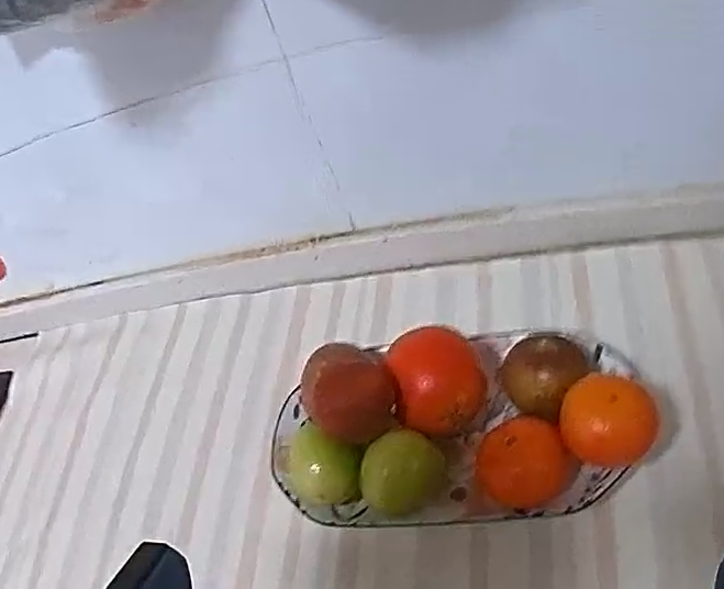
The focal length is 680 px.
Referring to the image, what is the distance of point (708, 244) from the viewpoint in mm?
546

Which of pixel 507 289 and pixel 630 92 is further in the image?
pixel 507 289

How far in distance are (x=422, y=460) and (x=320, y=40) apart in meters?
0.312

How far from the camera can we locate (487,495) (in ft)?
1.370

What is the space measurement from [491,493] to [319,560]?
13.9cm

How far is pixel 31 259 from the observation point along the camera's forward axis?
27.59 inches

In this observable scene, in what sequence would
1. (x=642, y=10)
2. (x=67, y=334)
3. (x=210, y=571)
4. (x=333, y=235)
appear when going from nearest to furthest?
(x=642, y=10)
(x=210, y=571)
(x=333, y=235)
(x=67, y=334)

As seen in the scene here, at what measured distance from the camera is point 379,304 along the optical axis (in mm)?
615

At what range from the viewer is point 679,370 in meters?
0.471

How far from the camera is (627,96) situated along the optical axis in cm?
48.5

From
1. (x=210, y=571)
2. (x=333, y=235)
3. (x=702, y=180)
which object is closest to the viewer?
(x=210, y=571)

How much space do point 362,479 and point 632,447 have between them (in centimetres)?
17.7

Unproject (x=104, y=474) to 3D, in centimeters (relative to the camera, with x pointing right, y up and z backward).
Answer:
(-24.0, -15.8, -57.9)

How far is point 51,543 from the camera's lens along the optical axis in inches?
21.42

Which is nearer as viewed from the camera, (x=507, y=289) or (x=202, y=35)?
(x=202, y=35)

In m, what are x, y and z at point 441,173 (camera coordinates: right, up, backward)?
(0.065, 0.103, -0.569)

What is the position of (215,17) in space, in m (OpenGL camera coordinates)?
(-0.114, 0.210, -0.477)

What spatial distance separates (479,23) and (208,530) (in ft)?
1.425

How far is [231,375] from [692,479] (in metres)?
0.403

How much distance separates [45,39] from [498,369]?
0.460 meters

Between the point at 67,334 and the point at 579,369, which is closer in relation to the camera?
the point at 579,369

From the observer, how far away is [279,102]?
53.2cm

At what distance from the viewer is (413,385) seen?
0.453 meters
